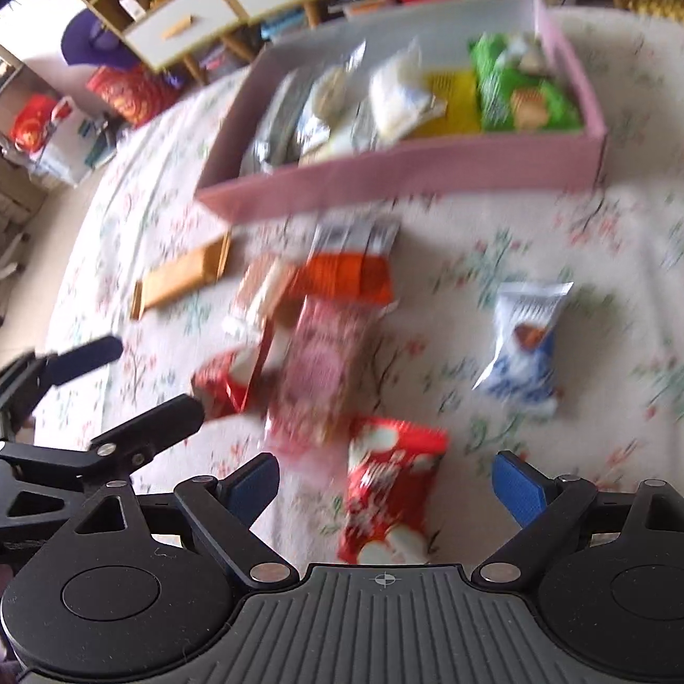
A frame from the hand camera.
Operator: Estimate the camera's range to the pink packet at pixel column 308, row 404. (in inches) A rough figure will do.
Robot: It's 7in away.
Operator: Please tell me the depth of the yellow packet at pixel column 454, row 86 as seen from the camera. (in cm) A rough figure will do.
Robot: 21cm from the camera.
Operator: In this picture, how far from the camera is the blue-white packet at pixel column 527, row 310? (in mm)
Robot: 168mm or so.
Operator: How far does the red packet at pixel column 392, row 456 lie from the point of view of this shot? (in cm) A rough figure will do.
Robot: The red packet at pixel column 392, row 456 sits about 15cm away.
